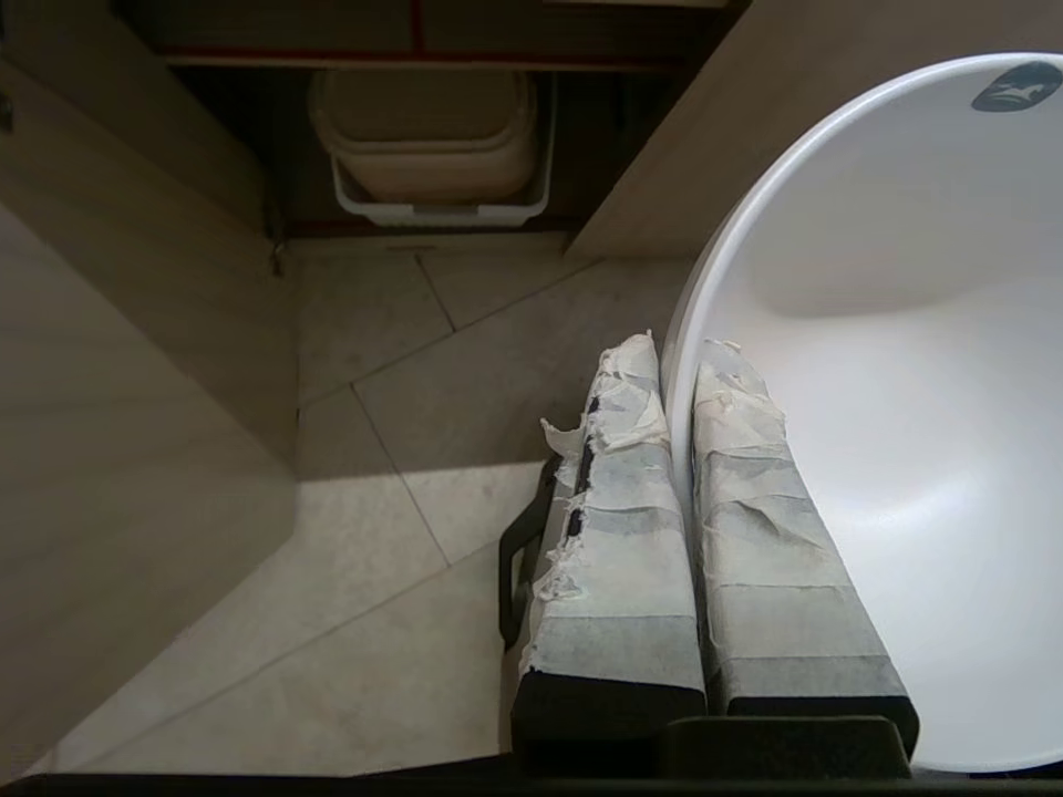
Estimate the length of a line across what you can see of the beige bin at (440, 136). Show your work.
Real span ≈ 22.7 cm
Edges: (319, 136), (536, 136)
Apparent span = 536 - 319 = 217 px
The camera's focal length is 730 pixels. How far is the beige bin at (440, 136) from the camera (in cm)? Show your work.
Distance from the camera = focal length · real span / apparent span = 730 · 22.7 / 217 = 76.4 cm
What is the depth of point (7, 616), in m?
0.401
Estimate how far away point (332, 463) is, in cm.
111.8
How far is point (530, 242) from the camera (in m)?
1.084
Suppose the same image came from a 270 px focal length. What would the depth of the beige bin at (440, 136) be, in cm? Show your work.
Distance from the camera = focal length · real span / apparent span = 270 · 22.7 / 217 = 28.2 cm
